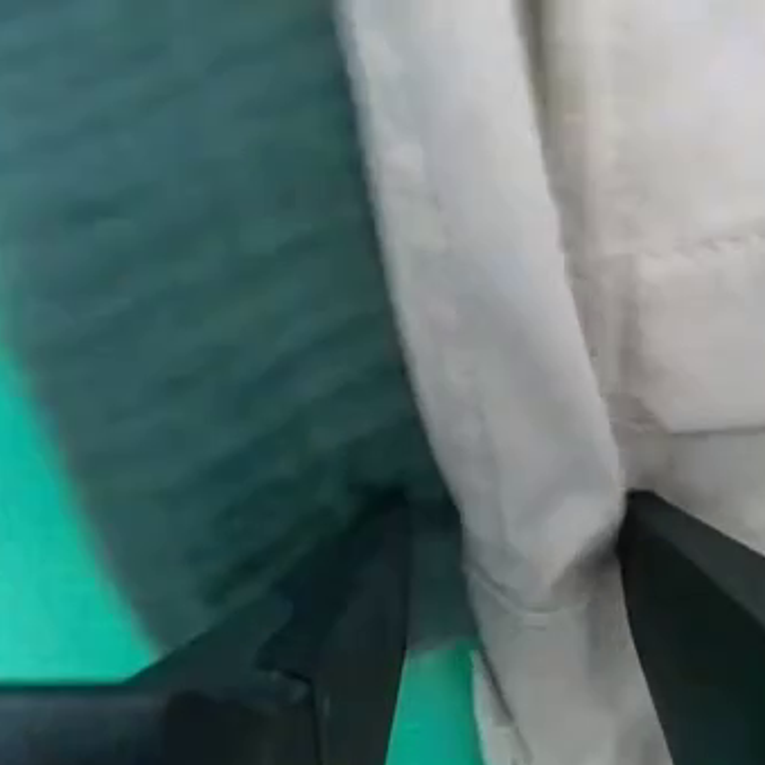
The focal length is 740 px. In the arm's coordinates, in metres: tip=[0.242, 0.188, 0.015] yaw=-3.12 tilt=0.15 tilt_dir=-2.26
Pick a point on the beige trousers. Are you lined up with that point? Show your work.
Beige trousers: at (522, 508)
Spot straight below the gripper: (524, 530)
Offset right in the image ≈ -0.002 m
Offset up in the image ≈ 0.006 m
Image right, in the arm's axes = (cos(yaw), sin(yaw)) = (cos(-3.12), sin(-3.12)) = (-1.000, -0.022)
Image up, in the arm's axes = (-sin(yaw), cos(yaw)) = (0.022, -1.000)
Move = offset right × image right + offset up × image up = -0.002 × (-1.000, -0.022) + 0.006 × (0.022, -1.000) = (0.002, -0.006) m
Target = tip + move = (0.242, 0.188) + (0.002, -0.006) = (0.244, 0.182) m
Distance to move = √(0.002² + (-0.006)²) = 0.006 m
Lined up (within 0.02 m)? 0.006 < 0.02, so yes
